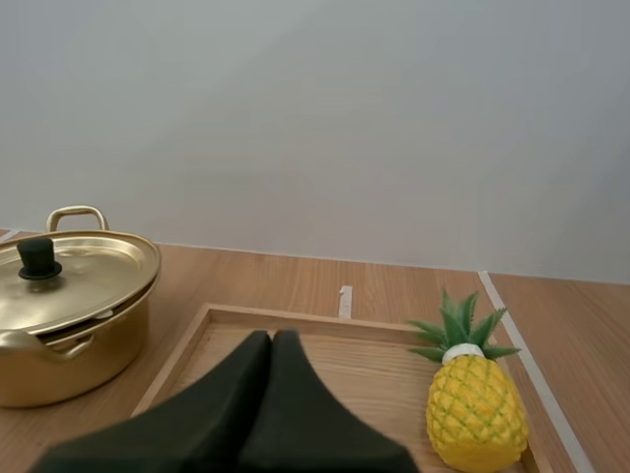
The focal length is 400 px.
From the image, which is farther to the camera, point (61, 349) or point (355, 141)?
point (355, 141)

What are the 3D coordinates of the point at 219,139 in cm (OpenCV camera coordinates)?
(-10.8, -11.1, 45.9)

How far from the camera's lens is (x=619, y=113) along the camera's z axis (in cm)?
40.3

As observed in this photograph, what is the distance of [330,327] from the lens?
358mm

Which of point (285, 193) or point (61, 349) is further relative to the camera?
point (285, 193)

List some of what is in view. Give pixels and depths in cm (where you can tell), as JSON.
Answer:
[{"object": "toy pineapple", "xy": [475, 411], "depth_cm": 22.7}, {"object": "wooden tray", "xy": [225, 345]}]

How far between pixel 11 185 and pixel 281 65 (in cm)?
38.2

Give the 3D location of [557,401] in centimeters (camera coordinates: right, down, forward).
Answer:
(19.5, 13.3, 31.9)

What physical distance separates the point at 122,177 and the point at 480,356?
0.440m

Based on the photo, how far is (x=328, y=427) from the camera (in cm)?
6.2

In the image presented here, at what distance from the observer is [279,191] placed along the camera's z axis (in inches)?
18.80

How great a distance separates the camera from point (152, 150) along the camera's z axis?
474 mm

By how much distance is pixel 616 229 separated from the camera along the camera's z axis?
453 mm

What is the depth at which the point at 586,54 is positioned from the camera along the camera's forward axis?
385 mm

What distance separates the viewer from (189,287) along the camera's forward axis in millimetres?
461

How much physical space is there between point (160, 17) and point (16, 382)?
0.355 metres

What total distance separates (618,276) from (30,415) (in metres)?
0.605

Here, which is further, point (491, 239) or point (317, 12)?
point (491, 239)
